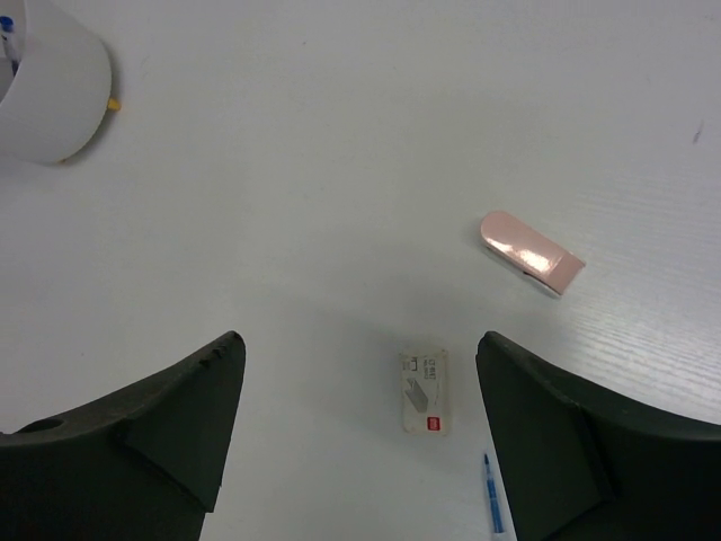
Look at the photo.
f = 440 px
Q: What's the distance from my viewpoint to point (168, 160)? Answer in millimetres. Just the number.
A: 410
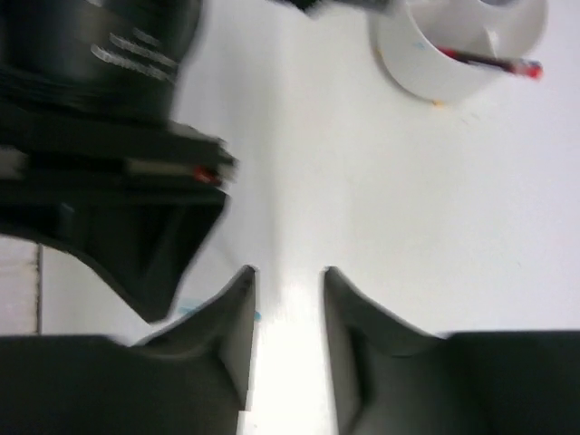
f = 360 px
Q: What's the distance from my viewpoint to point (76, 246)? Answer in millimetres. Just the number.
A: 116
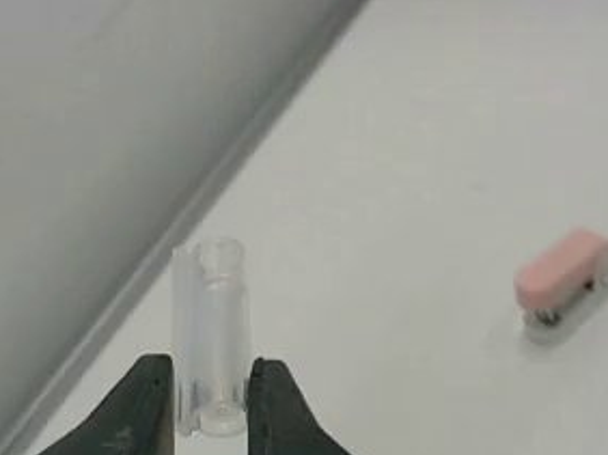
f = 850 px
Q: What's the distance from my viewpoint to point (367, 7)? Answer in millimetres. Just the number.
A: 800
